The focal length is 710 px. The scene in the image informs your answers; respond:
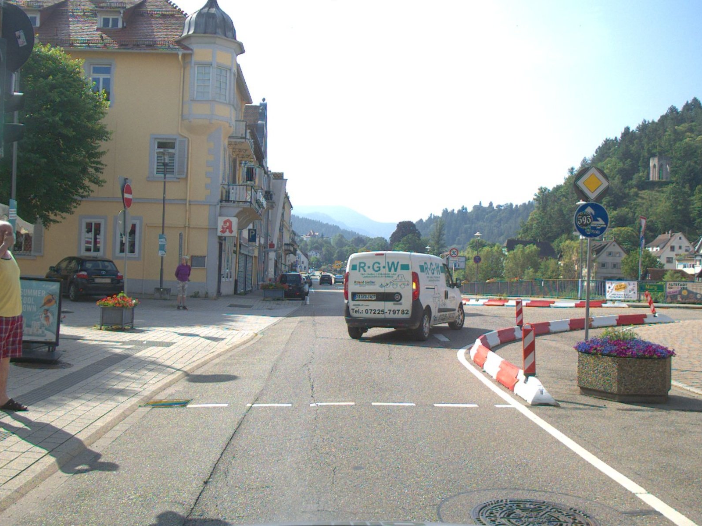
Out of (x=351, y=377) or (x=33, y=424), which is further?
(x=351, y=377)

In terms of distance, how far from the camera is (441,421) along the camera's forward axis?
7145mm

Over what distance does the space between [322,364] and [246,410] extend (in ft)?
11.9

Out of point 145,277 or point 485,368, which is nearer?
point 485,368

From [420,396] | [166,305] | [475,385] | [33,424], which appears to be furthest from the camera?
[166,305]

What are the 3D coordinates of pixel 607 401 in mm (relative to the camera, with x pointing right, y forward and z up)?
(3047, 8524, -1575)

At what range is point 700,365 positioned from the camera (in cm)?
1141

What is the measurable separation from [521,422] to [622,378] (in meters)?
2.07

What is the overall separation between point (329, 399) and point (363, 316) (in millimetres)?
6818

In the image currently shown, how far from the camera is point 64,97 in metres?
25.0

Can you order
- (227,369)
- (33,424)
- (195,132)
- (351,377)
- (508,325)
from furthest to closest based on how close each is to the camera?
(195,132), (508,325), (227,369), (351,377), (33,424)

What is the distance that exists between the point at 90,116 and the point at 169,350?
1604 cm

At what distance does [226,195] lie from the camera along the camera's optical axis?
3196cm

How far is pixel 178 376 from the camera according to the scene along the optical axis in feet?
32.5

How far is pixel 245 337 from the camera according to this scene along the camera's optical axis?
15.2 metres

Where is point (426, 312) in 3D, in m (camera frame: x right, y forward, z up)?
(1.62, 15.30, -1.02)

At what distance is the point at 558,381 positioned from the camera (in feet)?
32.7

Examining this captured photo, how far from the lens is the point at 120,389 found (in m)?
8.56

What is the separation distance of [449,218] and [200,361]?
1424 inches

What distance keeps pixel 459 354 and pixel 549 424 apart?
5.42 metres

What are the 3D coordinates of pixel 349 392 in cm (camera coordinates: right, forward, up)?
(-2, 873, -152)

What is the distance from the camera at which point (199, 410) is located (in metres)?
7.55

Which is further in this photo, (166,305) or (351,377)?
(166,305)
